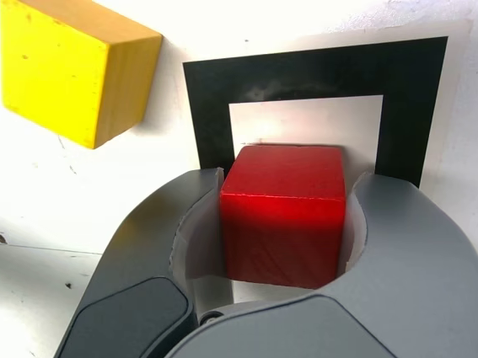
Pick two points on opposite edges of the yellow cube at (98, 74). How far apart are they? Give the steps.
Physical size ≈ 5.7 cm
Edges: (1, 74), (154, 74)
Size in the image = 154 - 1 = 153 px
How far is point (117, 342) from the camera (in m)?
0.06
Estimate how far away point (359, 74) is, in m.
0.12
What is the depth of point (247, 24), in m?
0.12
